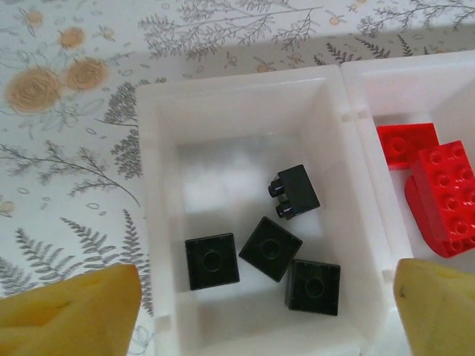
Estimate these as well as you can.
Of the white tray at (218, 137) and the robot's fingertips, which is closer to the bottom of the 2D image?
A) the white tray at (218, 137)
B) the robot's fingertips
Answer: B
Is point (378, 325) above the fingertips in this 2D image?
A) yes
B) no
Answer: B
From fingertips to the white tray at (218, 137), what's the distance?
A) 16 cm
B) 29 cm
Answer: A
